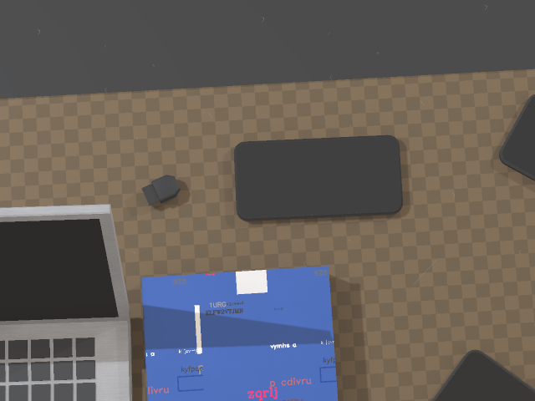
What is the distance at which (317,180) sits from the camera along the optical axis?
1517mm

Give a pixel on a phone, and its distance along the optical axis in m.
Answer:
(318,178), 1.518 m

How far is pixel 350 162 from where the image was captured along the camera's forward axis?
152.0 cm

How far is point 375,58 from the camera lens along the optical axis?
7.884ft

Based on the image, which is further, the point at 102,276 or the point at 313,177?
the point at 313,177

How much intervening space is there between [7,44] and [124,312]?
3.295 feet

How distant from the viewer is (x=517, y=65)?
2402 millimetres

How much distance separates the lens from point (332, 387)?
4.812ft

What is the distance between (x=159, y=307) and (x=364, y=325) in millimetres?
177

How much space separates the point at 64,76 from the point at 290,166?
0.936 m

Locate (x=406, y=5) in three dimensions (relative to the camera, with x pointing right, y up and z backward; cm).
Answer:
(19.2, 26.9, -241.6)

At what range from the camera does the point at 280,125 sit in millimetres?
1534

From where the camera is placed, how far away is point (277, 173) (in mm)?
1518

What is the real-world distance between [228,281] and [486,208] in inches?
9.24

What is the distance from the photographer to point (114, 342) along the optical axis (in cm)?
148.8

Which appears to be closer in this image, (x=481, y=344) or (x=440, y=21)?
(x=481, y=344)

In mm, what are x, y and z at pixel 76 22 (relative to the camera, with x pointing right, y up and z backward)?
(-262, 244, -2410)

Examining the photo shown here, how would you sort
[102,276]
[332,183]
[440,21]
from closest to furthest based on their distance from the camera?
[102,276], [332,183], [440,21]
